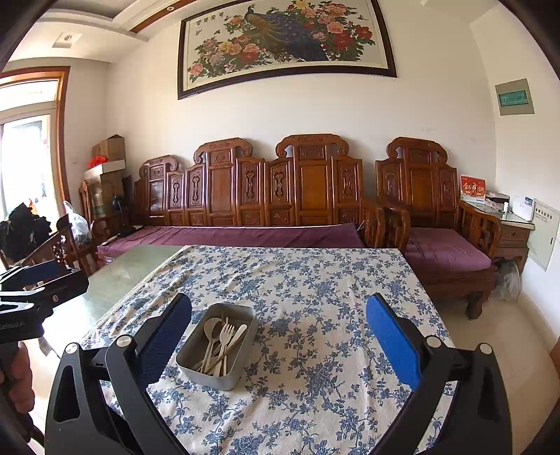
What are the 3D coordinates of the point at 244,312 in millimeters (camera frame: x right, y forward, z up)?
(-85, 502, -187)

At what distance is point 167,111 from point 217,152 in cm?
72.9

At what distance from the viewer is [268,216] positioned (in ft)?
5.167

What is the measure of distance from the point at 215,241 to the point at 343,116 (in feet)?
4.143

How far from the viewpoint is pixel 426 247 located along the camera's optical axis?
3.204 feet

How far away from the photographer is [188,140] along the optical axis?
1.632m

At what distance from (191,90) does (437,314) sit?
2.147 m

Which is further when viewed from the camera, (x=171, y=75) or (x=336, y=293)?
(x=171, y=75)

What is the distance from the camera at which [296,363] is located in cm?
39.0

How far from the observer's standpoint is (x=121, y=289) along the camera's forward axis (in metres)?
0.651

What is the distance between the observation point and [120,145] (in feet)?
5.642

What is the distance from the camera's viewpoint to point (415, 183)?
129.9 centimetres

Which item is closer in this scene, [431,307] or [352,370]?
[352,370]

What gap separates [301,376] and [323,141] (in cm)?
142.9

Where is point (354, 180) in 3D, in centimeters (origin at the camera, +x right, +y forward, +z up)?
(53.1, 140.8, 38.8)

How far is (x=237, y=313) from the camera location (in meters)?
0.508

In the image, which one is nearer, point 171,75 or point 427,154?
point 427,154
